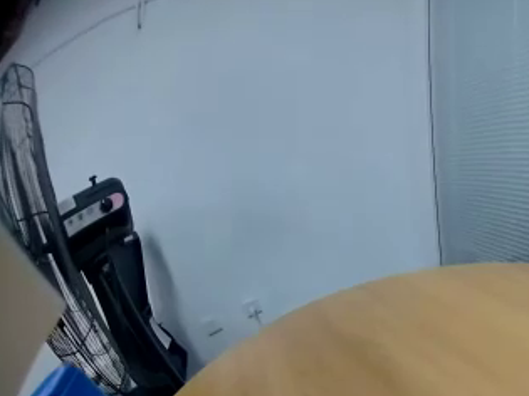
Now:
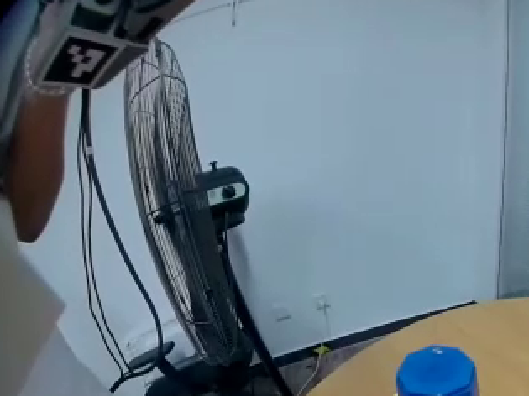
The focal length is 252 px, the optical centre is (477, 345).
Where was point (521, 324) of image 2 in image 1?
[409, 308]
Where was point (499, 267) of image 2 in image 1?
[440, 248]
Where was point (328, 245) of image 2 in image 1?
[251, 247]
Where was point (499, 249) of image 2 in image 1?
[439, 234]
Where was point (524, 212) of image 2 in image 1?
[459, 189]
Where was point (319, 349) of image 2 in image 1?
hidden
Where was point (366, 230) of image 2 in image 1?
[291, 226]
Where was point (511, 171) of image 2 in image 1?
[443, 147]
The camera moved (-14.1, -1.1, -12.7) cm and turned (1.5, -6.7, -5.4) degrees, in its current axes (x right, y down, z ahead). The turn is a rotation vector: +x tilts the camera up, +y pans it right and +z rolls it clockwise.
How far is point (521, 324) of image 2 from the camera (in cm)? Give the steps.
Match in image 1: (409, 308)
Lens distortion: small
With the camera's turn undone = (409, 308) rotated by (-1.5, 6.7, 5.4) degrees = (443, 311)
Disparity in x = 443 - 521 = -78 px
Pixels from centre = 443 - 477 = -34 px
Depth = (focal length * move right - pixels from centre * move ahead) / disparity = (252 * (-14.1) - (-34) * (-12.7)) / (-78) = (-3553.2 - 431.8) / (-78) = -3985 / (-78) = 51.1 cm
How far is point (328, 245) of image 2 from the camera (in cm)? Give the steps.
Match in image 1: (251, 247)
Lens distortion: too large to triangulate
Depth by eye ≈ 129.6 cm
